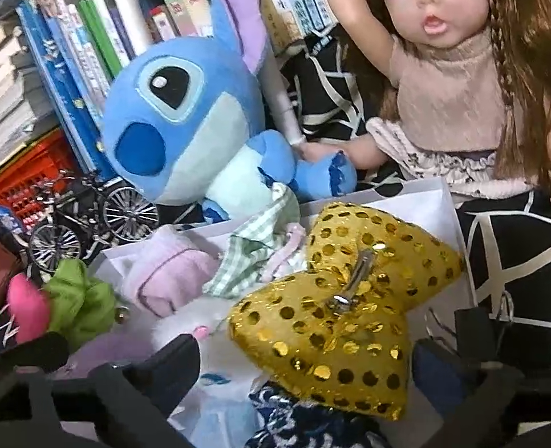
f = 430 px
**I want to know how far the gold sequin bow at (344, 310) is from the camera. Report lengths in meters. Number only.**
0.173

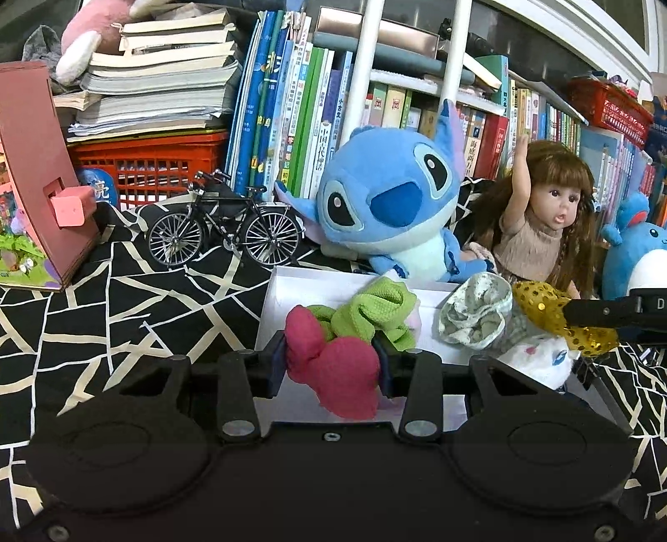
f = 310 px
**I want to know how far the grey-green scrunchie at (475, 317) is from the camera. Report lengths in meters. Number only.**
0.241

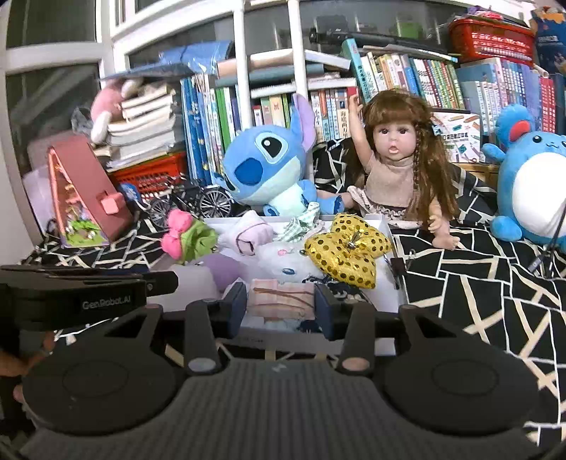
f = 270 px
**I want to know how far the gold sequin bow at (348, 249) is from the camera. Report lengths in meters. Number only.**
0.269

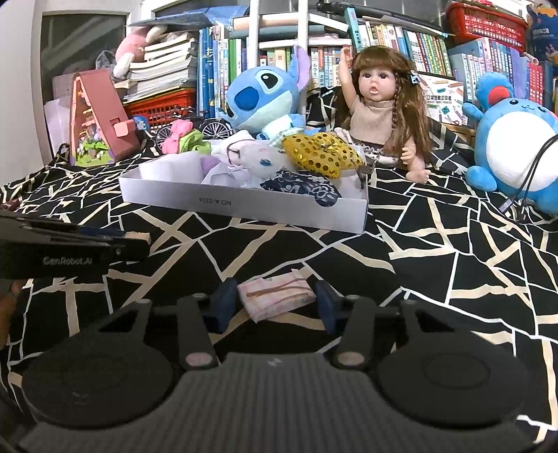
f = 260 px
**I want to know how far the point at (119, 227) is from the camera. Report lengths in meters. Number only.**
0.258

